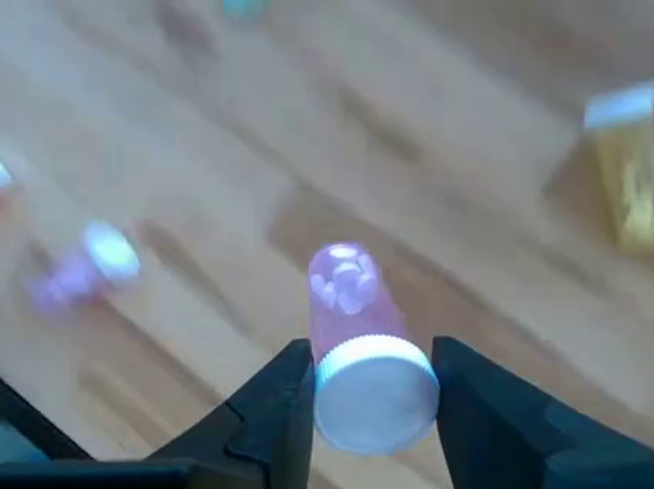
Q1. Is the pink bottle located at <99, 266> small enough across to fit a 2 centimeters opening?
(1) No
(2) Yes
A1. 1

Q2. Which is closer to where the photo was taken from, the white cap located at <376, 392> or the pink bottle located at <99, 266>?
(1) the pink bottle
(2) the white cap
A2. 2

